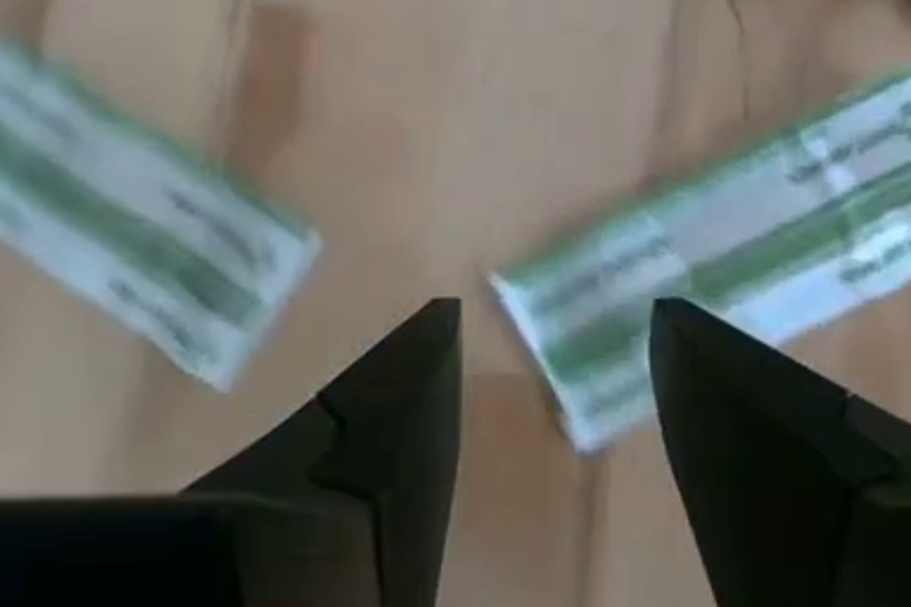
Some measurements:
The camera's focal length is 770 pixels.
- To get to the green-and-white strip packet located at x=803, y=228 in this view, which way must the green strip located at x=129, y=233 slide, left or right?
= right
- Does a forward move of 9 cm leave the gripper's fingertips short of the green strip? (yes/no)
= no
